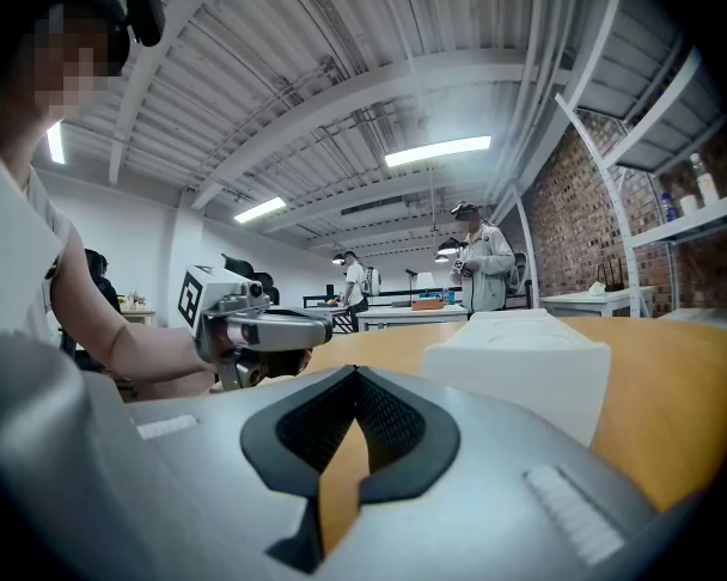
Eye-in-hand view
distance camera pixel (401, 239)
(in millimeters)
Approx. 5165 mm

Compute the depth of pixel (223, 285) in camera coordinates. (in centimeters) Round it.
Approx. 17 cm

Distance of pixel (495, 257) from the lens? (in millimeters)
Approx. 1096 mm

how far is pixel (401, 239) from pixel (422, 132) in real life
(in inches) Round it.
Approx. 132 in

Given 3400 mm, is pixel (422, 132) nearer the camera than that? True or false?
True

